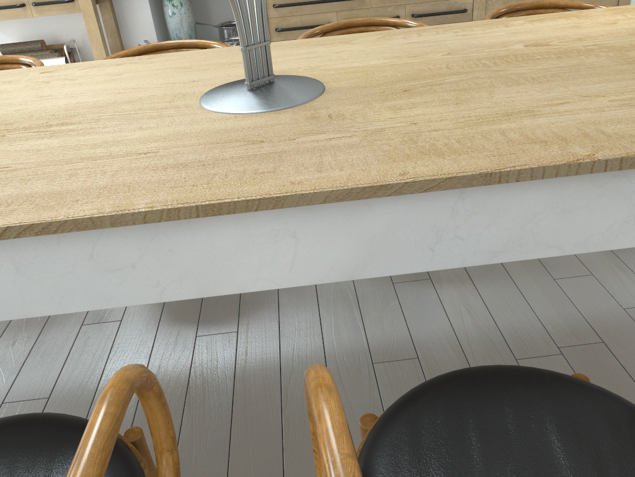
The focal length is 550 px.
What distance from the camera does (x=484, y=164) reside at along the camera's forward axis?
0.76 metres

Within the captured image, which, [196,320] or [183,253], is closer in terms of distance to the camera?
[183,253]

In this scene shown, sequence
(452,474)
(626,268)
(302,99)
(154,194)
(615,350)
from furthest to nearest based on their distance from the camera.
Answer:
(626,268) → (615,350) → (302,99) → (154,194) → (452,474)

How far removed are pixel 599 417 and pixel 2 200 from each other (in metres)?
0.89

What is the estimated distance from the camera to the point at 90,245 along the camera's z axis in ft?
2.64

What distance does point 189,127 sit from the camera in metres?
1.01

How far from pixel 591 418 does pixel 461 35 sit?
106cm

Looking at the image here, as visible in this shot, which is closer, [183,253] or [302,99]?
[183,253]

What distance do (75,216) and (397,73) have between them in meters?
0.76

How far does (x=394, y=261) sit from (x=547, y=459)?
13.3 inches

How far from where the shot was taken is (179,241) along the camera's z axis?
813 mm

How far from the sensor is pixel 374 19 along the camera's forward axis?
2.21m

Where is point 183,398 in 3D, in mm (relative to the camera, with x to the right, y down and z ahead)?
(-367, 482, 1503)

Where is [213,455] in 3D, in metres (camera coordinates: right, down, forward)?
(-0.25, 0.57, 1.33)

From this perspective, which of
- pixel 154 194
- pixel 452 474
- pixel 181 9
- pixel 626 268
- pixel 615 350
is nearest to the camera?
pixel 452 474

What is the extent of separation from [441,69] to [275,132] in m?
0.47

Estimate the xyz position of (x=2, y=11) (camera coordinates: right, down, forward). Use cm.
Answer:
(-211, -141, 368)

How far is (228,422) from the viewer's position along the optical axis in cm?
142

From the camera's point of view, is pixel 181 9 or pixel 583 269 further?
pixel 181 9

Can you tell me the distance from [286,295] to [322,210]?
110cm

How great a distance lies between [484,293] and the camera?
5.86 ft

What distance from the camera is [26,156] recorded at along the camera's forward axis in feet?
3.12

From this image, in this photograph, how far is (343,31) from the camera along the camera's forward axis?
2.22 meters
